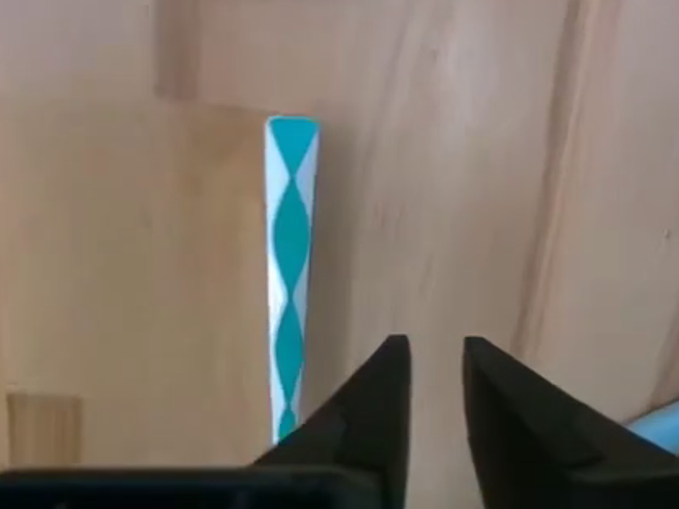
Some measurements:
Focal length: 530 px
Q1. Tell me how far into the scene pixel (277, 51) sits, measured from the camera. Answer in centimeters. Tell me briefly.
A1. Pixel (277, 51) sits 15.2 centimetres from the camera.

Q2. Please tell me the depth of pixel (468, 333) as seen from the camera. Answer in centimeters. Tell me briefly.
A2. From the lens, pixel (468, 333) is about 17.4 centimetres away.

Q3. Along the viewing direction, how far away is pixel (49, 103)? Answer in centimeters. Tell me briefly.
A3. In camera coordinates, pixel (49, 103) has a depth of 15.5 centimetres.

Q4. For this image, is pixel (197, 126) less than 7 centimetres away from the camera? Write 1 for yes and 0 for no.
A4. 0

